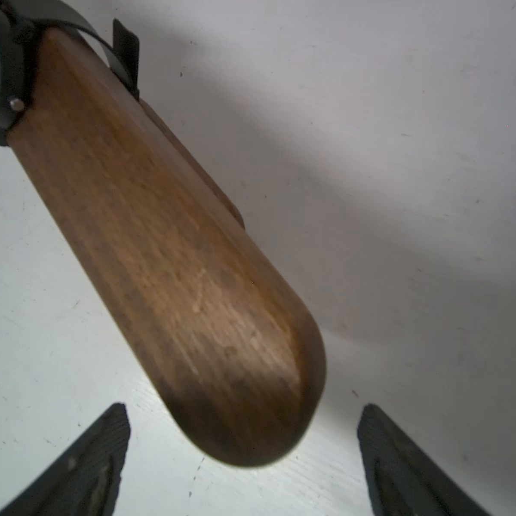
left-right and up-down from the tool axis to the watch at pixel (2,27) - 9 cm to the left / 11 cm up
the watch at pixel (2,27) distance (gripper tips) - 15 cm
